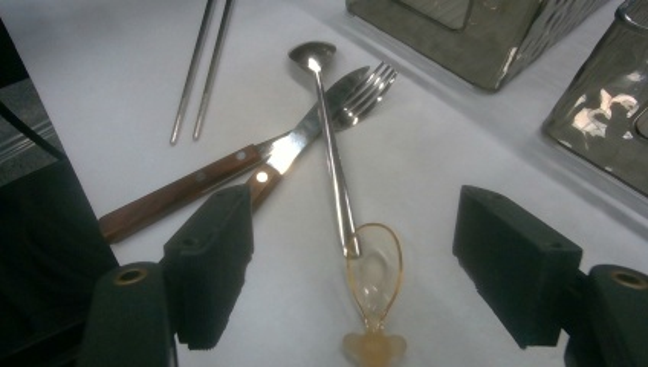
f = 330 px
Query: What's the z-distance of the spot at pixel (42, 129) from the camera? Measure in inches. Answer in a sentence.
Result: Relative to the camera, the spot at pixel (42, 129) sits at a depth of 44.3 inches.
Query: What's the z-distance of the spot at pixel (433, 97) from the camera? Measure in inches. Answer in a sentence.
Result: Relative to the camera, the spot at pixel (433, 97) sits at a depth of 9.0 inches.
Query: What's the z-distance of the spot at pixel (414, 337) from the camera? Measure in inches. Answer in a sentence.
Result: Relative to the camera, the spot at pixel (414, 337) sits at a depth of 6.0 inches.
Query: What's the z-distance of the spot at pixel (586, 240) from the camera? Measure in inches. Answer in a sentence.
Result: Relative to the camera, the spot at pixel (586, 240) sits at a depth of 6.7 inches.
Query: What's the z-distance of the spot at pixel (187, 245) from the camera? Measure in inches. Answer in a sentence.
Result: Relative to the camera, the spot at pixel (187, 245) sits at a depth of 2.7 inches.
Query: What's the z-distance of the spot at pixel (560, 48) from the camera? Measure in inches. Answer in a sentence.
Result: Relative to the camera, the spot at pixel (560, 48) sits at a depth of 9.6 inches.
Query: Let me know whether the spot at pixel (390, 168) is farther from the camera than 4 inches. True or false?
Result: true
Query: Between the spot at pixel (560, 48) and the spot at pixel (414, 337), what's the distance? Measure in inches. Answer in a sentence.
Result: Between the spot at pixel (560, 48) and the spot at pixel (414, 337), the distance is 9.3 inches.
